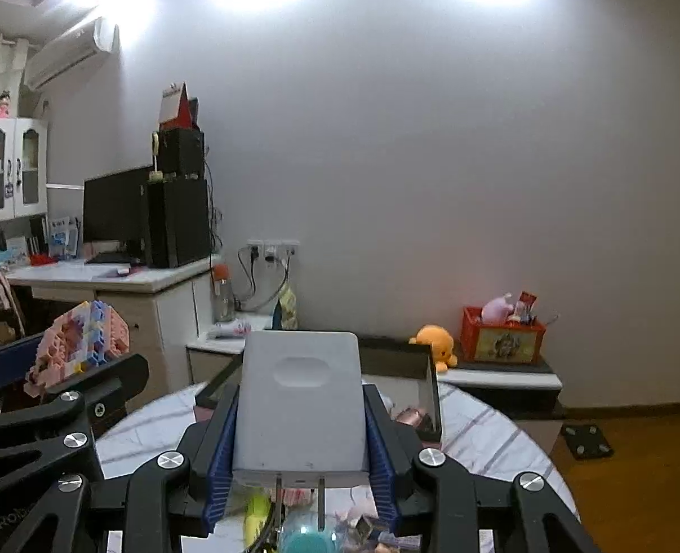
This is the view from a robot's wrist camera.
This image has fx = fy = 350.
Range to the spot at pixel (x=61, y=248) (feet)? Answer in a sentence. The camera is separated from the spot at pixel (x=61, y=248) by 5.4 feet.
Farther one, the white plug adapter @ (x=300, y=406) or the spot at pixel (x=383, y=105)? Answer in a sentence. Out of the white plug adapter @ (x=300, y=406) and the spot at pixel (x=383, y=105), the one further from the camera is the spot at pixel (x=383, y=105).
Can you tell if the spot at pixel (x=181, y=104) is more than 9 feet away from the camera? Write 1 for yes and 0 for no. 0
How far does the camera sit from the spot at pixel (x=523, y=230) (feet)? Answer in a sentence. The camera's distance to the spot at pixel (x=523, y=230) comes out to 4.3 feet.
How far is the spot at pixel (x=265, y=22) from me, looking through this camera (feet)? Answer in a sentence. From the viewpoint of this photo, the spot at pixel (x=265, y=22) is 4.2 feet away.
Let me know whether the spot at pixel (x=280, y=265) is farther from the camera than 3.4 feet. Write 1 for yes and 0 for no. 1
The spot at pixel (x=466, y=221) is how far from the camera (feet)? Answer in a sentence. The distance from the camera to the spot at pixel (x=466, y=221) is 4.4 feet.
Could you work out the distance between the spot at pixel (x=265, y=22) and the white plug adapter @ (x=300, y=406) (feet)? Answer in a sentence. A straight line from the spot at pixel (x=265, y=22) to the white plug adapter @ (x=300, y=406) would be 5.7 feet long.
